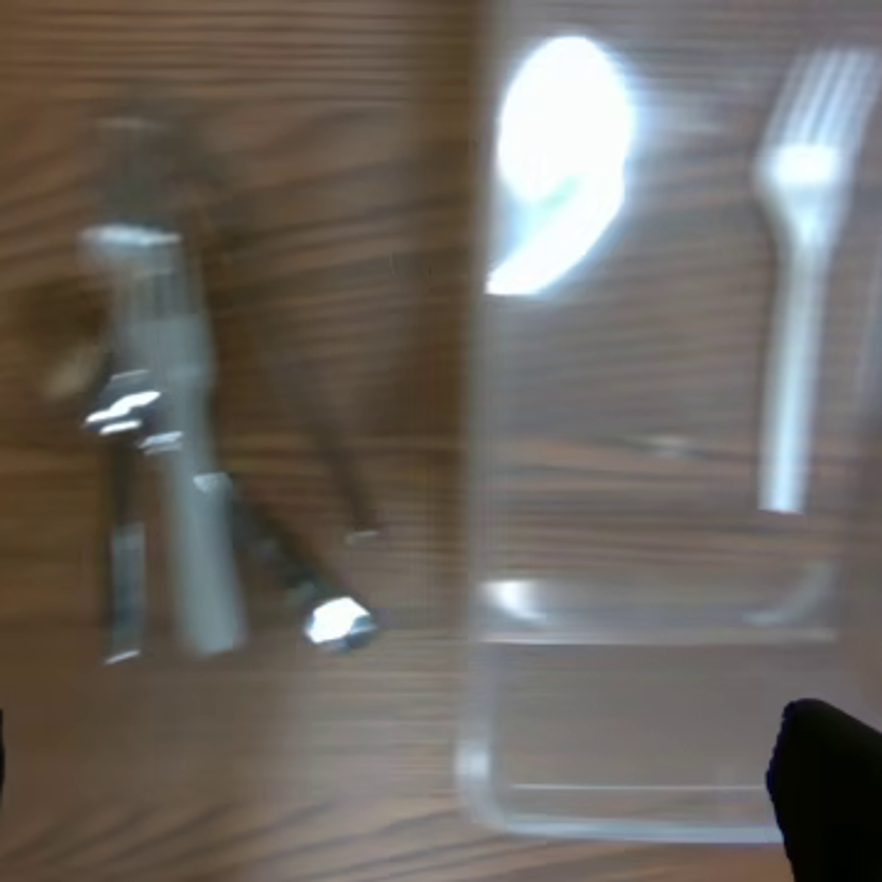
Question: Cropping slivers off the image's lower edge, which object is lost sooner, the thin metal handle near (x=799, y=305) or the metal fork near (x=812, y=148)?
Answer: the thin metal handle

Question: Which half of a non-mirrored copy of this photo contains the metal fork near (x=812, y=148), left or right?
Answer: right

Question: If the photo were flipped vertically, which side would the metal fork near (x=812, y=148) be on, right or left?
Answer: right

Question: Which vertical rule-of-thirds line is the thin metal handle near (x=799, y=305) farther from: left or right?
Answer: left

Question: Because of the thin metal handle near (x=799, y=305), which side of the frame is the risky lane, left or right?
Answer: right

